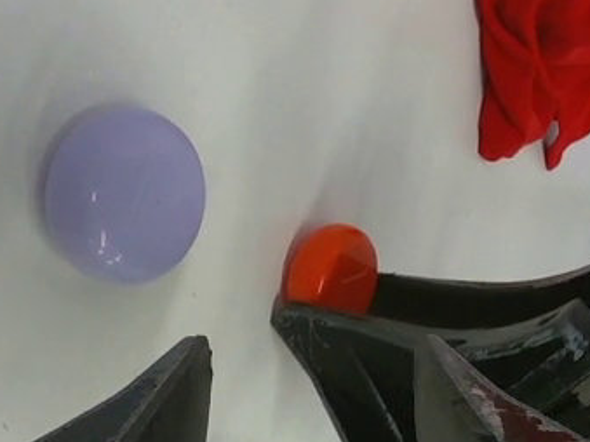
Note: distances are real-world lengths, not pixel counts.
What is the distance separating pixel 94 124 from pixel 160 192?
0.024m

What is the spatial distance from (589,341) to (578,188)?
1.737 feet

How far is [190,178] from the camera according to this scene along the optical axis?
0.198 m

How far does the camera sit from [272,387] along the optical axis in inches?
10.92

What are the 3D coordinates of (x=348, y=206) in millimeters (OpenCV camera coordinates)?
(25, -6, 310)

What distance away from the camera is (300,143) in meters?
0.272

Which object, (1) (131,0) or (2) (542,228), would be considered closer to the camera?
(1) (131,0)

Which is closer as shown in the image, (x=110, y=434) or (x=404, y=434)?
(x=110, y=434)

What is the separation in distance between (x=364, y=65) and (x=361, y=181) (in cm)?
5.2

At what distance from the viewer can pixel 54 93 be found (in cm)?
18.1

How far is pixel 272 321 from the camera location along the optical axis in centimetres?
27.0

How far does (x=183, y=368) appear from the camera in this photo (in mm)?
119

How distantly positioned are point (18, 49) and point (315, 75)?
0.429 feet

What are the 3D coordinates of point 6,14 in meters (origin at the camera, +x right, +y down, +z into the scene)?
(-0.069, -0.049, 0.167)

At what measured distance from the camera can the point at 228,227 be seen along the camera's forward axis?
0.800 feet

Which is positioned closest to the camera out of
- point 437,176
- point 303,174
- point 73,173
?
point 73,173

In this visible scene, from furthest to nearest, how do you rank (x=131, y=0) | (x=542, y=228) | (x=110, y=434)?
(x=542, y=228), (x=131, y=0), (x=110, y=434)

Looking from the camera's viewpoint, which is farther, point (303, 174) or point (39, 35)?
point (303, 174)

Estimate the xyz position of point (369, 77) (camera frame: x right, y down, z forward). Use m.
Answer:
(0.034, -0.065, 0.311)

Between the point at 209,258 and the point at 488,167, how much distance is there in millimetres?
272

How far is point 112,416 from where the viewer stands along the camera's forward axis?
0.097 metres

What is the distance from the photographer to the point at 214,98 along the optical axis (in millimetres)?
230
